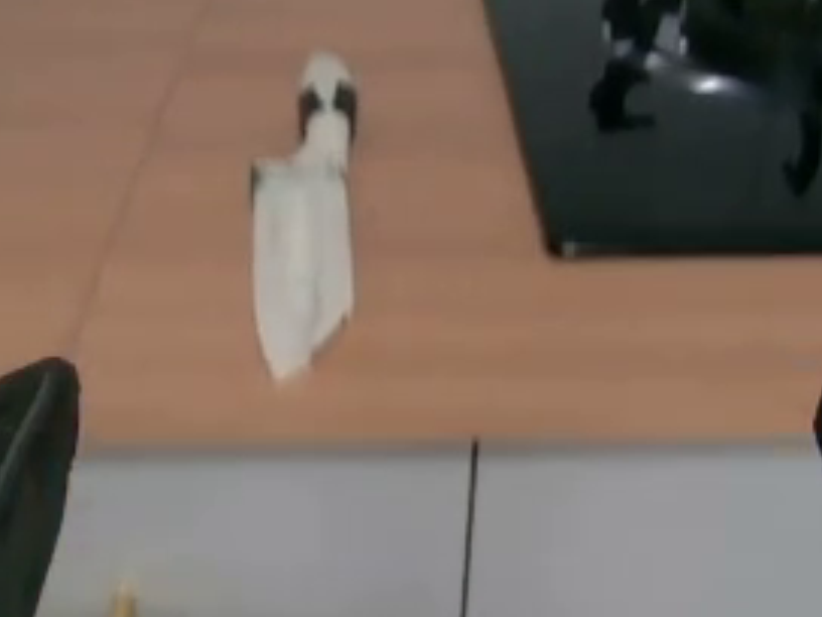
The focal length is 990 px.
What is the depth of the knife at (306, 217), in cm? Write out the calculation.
True size: about 4.1 cm
Endpoints: (251, 216), (348, 218)
Size in pixels = sqrt((348 - 251)^2 + (218 - 216)^2) = 97 px
Distance = focal length * true size / size in pixels = 990 * 4.1 / 97 = 41.8 cm
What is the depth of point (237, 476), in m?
0.366
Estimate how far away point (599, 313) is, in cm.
37.7
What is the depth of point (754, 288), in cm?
38.9
